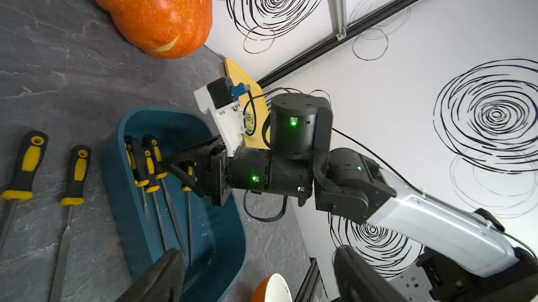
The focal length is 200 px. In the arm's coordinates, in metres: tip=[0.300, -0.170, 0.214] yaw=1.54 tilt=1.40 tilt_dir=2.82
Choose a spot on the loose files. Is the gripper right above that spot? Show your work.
Loose files: at (26, 167)
Spot straight below the gripper: (57, 297)
Offset right in the image ≈ -0.078 m
Offset up in the image ≈ 0.081 m
Image right, in the arm's axes = (cos(yaw), sin(yaw)) = (cos(1.54), sin(1.54)) = (0.031, 1.000)
Image up, in the arm's axes = (-sin(yaw), cos(yaw)) = (-1.000, 0.031)
Move = offset right × image right + offset up × image up = -0.078 × (0.031, 1.000) + 0.081 × (-1.000, 0.031) = (-0.083, -0.075) m
Goal = tip + move = (0.300, -0.170) + (-0.083, -0.075) = (0.217, -0.245) m
Distance to move = √((-0.083)² + (-0.075)²) = 0.112 m
Lined up (within 0.02 m)? 0.112 ≥ 0.02, so no
